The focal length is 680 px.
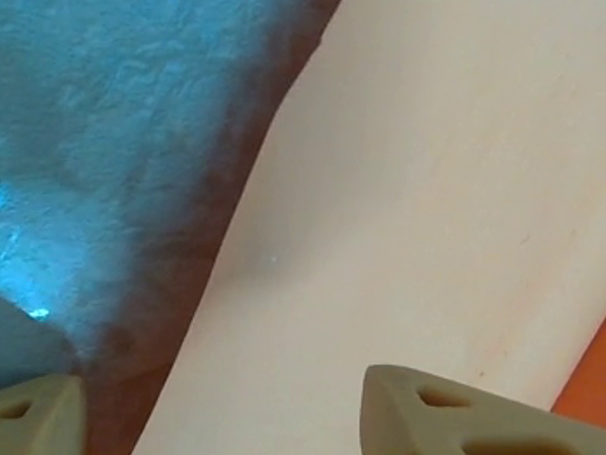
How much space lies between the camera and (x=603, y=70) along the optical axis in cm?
16.2

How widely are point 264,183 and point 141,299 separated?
2.5 centimetres

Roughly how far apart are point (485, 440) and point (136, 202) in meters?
0.05

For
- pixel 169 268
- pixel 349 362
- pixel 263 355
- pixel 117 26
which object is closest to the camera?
pixel 117 26

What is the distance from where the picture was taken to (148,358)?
0.341ft

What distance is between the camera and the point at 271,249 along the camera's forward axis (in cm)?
11.1

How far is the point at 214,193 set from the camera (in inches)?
3.83

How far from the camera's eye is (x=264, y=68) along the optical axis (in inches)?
3.64

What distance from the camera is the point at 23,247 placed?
0.261 ft

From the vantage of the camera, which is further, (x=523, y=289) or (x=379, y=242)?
(x=523, y=289)

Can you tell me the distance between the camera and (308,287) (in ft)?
0.40

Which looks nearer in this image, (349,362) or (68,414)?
(68,414)

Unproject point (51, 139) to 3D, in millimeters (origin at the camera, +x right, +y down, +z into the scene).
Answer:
(-29, -10, 75)

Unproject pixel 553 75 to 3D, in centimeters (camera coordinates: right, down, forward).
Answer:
(5.2, -3.2, 14.7)

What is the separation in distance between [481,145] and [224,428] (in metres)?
0.07

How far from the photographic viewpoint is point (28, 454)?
70mm

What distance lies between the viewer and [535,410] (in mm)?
83

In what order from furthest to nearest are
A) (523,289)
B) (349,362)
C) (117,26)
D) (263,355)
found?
(523,289) → (349,362) → (263,355) → (117,26)

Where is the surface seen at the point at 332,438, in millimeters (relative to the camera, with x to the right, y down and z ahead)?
(6, 45, 155)

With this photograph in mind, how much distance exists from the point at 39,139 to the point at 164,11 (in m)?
0.02

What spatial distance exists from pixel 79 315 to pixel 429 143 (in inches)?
2.76

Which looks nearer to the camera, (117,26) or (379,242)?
(117,26)

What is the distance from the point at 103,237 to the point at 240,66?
29 millimetres
